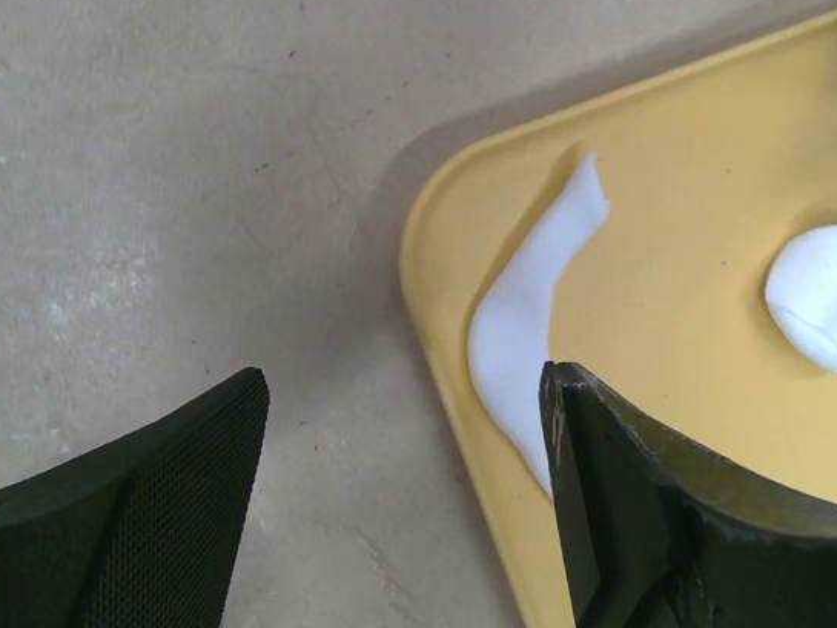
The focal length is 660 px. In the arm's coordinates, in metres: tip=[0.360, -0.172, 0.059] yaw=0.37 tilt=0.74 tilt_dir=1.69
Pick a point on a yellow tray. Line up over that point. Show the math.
Yellow tray: pixel (756, 151)
Spot straight below the gripper: (384, 328)
Gap right in the picture ~ 0.120 m
Gap up in the picture ~ 0.053 m
Picture right, in the arm's axes = (cos(yaw), sin(yaw)) = (cos(0.37), sin(0.37)) = (0.932, 0.362)
Picture up, in the arm's axes = (-sin(yaw), cos(yaw)) = (-0.362, 0.932)
Move = gap right * picture right + gap up * picture up = 0.120 * (0.932, 0.362) + 0.053 * (-0.362, 0.932) = (0.093, 0.093) m
New position = tip + move = (0.360, -0.172) + (0.093, 0.093) = (0.453, -0.079) m
Distance to move = sqrt(0.093**2 + 0.093**2) = 0.132 m
Lined up already (within 0.02 m)? 0.132 >= 0.02, so no
